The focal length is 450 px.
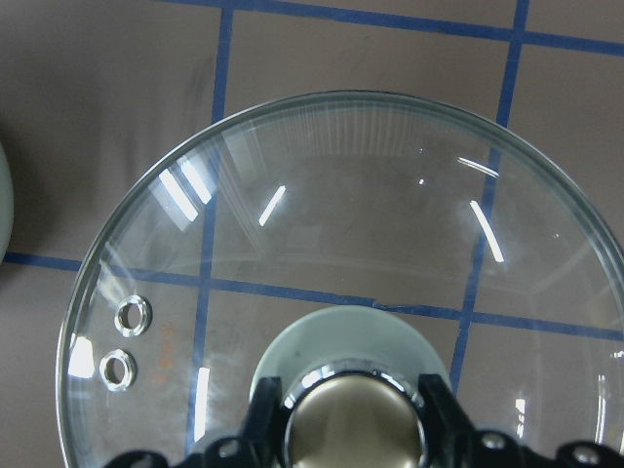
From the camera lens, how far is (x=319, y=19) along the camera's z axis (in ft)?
1.196

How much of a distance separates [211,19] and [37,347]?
337 mm

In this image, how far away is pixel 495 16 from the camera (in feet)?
1.182

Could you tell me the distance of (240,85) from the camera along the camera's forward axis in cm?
37.5

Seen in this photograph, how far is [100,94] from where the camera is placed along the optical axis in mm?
379

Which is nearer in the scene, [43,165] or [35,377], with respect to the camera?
[43,165]

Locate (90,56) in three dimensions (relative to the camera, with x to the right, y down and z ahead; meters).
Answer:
(-0.190, -0.146, 0.374)

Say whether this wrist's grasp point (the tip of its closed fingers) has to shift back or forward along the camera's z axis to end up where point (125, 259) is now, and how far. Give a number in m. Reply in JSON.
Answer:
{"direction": "forward", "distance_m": 0.051}

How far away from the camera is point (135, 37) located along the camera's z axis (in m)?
0.370

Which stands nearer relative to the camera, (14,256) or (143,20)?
(143,20)

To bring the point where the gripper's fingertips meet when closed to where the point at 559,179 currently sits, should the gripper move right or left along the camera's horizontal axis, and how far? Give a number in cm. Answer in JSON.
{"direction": "right", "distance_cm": 9.3}

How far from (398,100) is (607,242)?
0.356 feet

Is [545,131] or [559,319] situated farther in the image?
[545,131]

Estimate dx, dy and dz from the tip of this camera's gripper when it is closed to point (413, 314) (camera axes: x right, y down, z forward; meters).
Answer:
(0.075, 0.014, 0.242)

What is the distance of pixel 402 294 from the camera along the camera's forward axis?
39.5cm

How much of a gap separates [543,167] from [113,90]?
0.339 metres

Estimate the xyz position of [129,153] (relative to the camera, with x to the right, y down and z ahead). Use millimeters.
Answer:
(-162, -67, 387)

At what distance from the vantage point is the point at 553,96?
370 millimetres

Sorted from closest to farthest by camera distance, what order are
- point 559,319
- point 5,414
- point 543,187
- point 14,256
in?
point 543,187, point 559,319, point 14,256, point 5,414

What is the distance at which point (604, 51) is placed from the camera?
36.3 centimetres

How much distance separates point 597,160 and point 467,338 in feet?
0.619

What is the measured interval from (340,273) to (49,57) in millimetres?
305

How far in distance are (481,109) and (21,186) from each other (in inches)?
15.79

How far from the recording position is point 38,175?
0.393 m

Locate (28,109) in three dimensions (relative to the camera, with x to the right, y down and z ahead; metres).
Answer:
(-0.247, -0.104, 0.383)

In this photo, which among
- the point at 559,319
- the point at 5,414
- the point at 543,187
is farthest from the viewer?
the point at 5,414

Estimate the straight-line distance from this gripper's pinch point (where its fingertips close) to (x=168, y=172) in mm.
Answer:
125
